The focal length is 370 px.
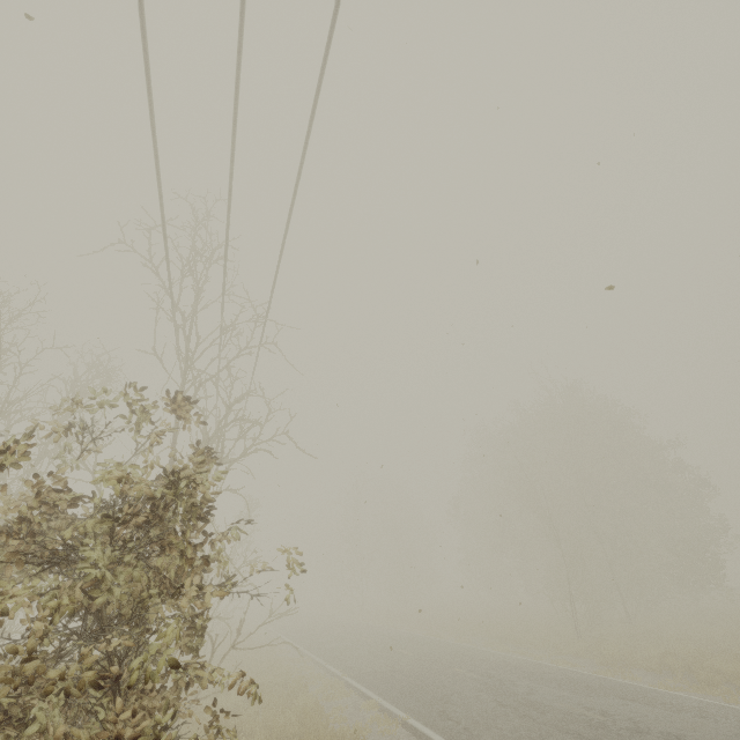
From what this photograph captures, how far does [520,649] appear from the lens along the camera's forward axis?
17891 mm

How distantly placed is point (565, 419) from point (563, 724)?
66.9 feet

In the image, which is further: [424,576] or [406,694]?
[424,576]

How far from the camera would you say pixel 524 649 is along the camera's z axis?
17859mm

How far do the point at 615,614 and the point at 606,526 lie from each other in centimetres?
636

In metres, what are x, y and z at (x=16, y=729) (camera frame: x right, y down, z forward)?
(-2.77, 2.81, 2.90)

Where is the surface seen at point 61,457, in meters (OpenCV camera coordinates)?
(-3.73, 1.06, 4.48)

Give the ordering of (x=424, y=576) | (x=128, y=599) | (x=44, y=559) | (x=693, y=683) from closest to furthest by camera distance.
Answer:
(x=44, y=559), (x=128, y=599), (x=693, y=683), (x=424, y=576)

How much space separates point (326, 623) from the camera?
2991 centimetres

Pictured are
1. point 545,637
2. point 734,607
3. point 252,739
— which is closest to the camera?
point 252,739

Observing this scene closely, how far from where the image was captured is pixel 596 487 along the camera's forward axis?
23.3 m

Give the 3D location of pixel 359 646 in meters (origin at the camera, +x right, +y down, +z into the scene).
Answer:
(-0.58, 14.50, 19.38)

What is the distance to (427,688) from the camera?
11883mm

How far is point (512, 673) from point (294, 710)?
766 cm

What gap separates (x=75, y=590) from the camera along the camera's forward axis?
10.1 feet

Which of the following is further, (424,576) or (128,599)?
(424,576)

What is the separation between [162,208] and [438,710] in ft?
46.9

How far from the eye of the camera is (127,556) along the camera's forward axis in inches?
120

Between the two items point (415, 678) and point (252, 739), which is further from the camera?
point (415, 678)

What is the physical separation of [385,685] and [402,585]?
93.9 ft

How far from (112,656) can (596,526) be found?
87.0 feet
